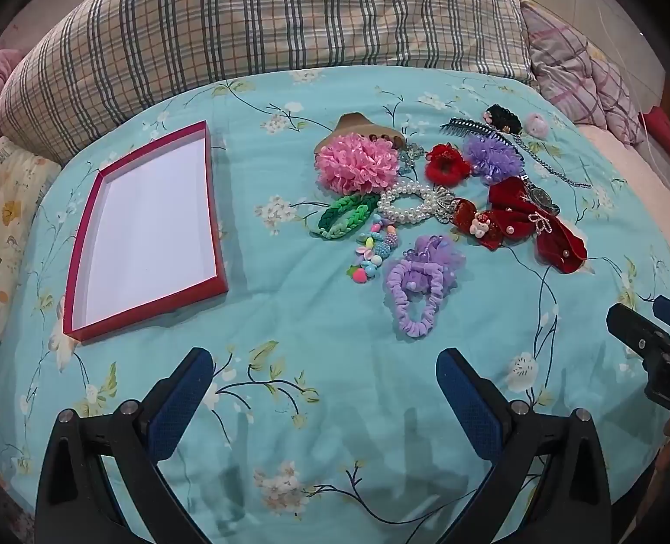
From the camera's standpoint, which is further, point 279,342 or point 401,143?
point 401,143

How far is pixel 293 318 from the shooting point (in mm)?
210

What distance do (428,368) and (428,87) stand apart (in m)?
0.455

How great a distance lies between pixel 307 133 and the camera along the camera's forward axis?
0.339m

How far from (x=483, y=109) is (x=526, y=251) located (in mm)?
297

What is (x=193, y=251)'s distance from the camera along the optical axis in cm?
24.5

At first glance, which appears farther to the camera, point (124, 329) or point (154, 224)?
point (154, 224)

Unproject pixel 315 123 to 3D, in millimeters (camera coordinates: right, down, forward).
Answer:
(-27, -214, 343)

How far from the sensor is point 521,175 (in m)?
0.261

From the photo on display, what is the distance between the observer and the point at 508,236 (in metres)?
0.207

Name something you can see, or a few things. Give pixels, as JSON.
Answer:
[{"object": "red-rimmed tray", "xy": [83, 232]}, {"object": "plaid pillow", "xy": [250, 33]}]

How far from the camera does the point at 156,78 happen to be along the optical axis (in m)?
0.319

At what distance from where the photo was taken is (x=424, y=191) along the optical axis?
0.837 ft

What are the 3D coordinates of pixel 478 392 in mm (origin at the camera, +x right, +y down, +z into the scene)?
(49, 41, 75)

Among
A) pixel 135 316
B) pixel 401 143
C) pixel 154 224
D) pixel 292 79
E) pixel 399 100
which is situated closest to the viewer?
pixel 135 316

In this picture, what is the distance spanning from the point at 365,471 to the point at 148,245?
304mm

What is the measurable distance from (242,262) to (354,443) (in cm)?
18.2

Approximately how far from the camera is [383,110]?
0.341m
